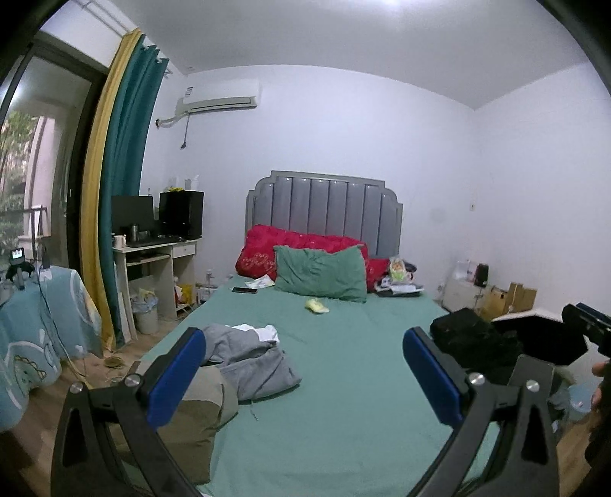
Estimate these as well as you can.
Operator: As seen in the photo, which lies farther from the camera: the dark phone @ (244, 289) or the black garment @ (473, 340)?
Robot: dark phone
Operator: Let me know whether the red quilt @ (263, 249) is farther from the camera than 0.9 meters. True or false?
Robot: true
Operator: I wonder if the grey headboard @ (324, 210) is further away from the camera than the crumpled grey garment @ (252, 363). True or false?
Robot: true
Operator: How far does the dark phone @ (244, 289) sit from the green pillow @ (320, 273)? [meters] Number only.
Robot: 0.50
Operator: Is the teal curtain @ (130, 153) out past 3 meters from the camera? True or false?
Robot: false
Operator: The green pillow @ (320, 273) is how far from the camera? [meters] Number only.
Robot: 1.51
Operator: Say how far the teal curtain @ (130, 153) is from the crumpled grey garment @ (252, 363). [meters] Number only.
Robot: 2.08
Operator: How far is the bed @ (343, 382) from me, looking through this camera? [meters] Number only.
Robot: 0.66
